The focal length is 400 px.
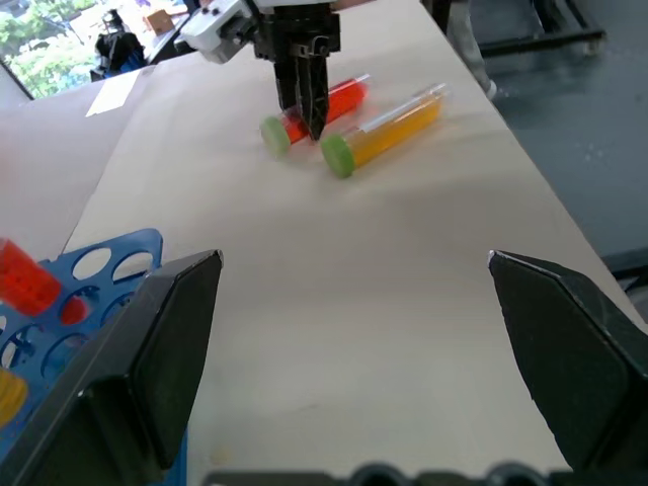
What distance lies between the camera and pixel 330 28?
0.964ft

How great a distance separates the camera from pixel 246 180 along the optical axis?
0.36m

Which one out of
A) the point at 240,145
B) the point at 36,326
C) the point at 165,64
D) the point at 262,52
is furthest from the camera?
the point at 165,64

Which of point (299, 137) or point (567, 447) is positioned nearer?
point (567, 447)

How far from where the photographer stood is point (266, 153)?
0.38 m

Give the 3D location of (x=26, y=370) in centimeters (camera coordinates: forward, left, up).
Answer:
(21.9, 16.6, -7.1)

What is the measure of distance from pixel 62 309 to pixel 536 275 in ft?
0.90

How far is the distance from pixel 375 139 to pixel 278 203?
0.308 feet

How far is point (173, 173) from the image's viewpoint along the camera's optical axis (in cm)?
41.1

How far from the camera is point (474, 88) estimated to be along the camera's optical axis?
36.6cm

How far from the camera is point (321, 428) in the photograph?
0.666 feet

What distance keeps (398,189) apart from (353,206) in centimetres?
3.6

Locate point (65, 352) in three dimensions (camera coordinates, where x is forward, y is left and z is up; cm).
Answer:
(23.0, 15.1, -6.4)

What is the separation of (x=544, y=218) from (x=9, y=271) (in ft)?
1.09

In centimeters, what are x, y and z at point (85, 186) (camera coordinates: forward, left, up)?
(44.7, 27.0, 6.4)

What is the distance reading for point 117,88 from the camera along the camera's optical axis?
63.2cm

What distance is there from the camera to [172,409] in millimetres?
69

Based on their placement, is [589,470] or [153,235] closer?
[589,470]

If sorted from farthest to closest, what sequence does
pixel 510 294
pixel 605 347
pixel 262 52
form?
pixel 262 52 > pixel 510 294 > pixel 605 347

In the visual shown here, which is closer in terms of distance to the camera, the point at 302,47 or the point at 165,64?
the point at 302,47

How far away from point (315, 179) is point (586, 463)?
0.949ft

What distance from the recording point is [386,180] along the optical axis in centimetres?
31.4

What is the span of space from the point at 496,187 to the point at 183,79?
19.17 inches
